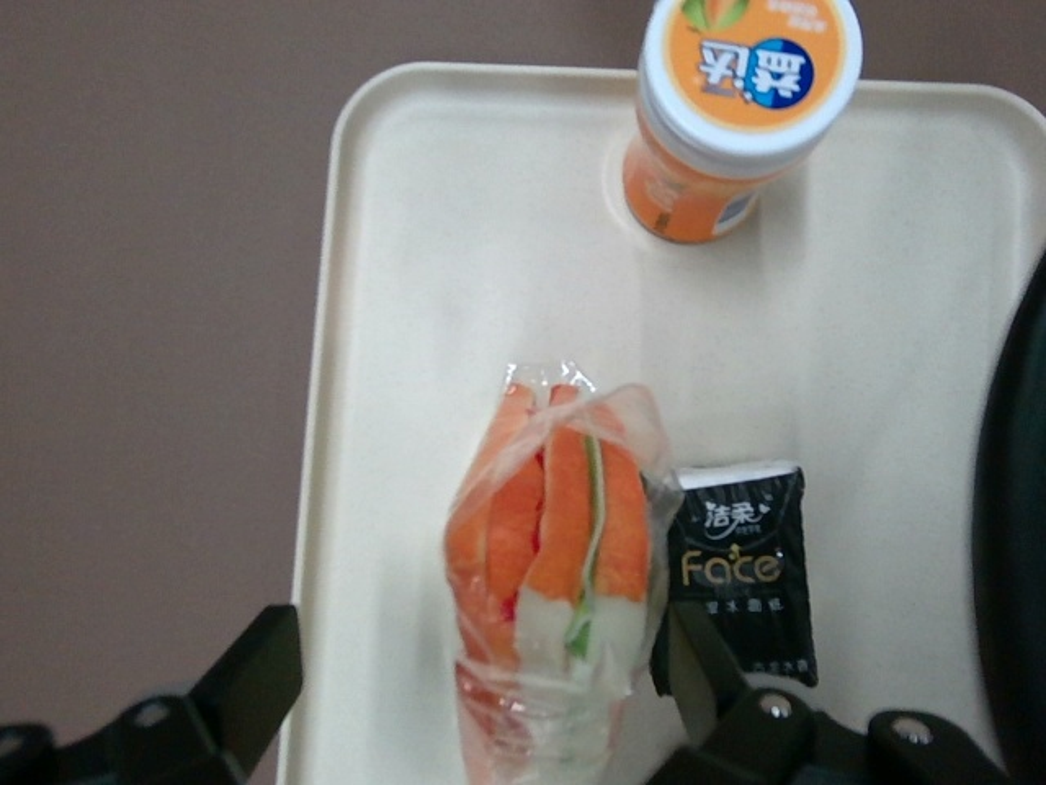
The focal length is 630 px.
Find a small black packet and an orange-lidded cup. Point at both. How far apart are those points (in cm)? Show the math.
Small black packet: at (736, 535), depth ~ 19.8 cm
Orange-lidded cup: at (746, 80), depth ~ 15.4 cm
Offset in the image plane ~ 12.2 cm
Depth offset = 19.8 - 15.4 = 4.4 cm
Straight-line distance = sqrt(offset in the image plane**2 + depth offset**2) = sqrt(12.2**2 + 4.4**2) = 13.0 cm
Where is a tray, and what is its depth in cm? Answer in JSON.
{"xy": [826, 339], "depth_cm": 23.0}
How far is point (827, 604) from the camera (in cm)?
22.4
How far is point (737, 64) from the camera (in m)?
0.154
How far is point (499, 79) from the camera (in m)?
0.239
